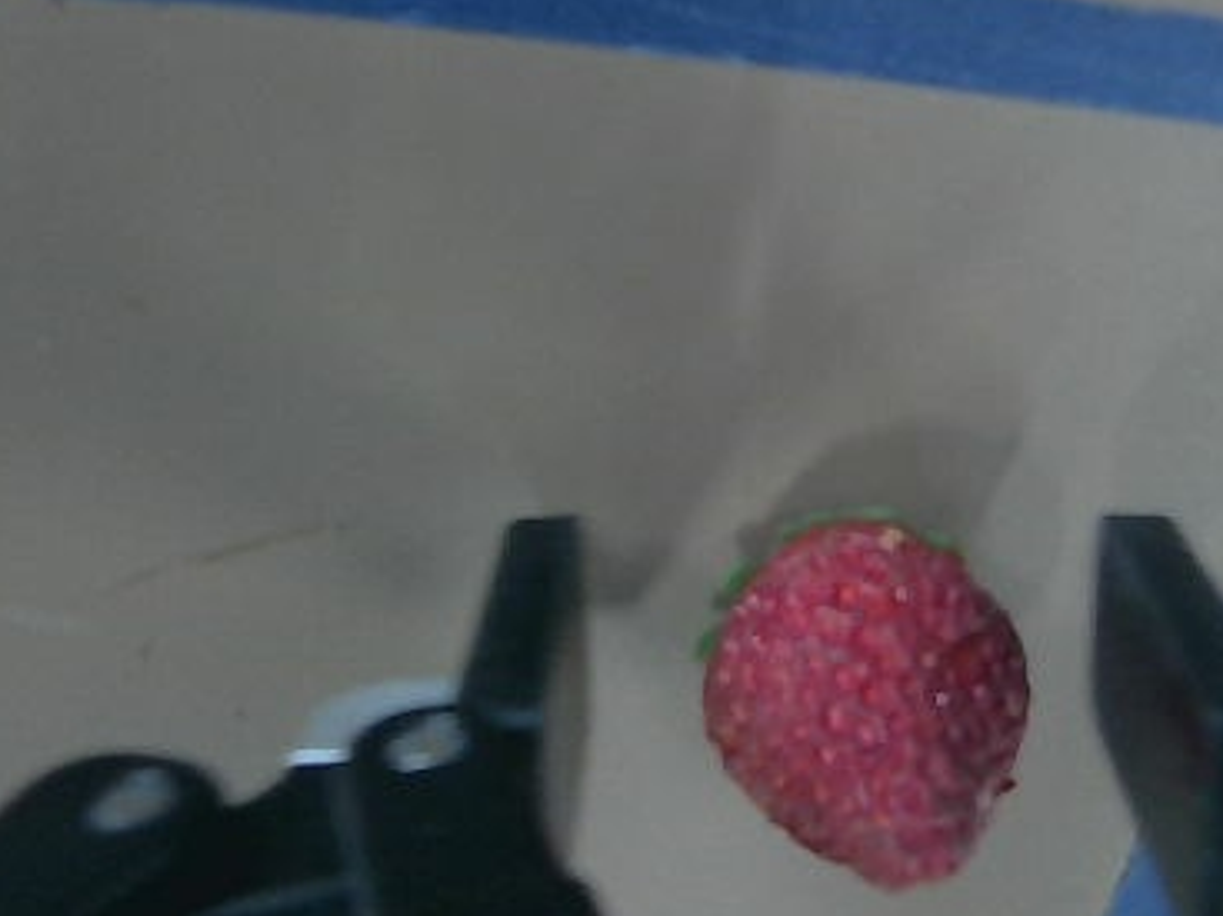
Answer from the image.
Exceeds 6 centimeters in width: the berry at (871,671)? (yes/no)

No

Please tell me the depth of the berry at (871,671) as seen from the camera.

Approx. 13.9 centimeters

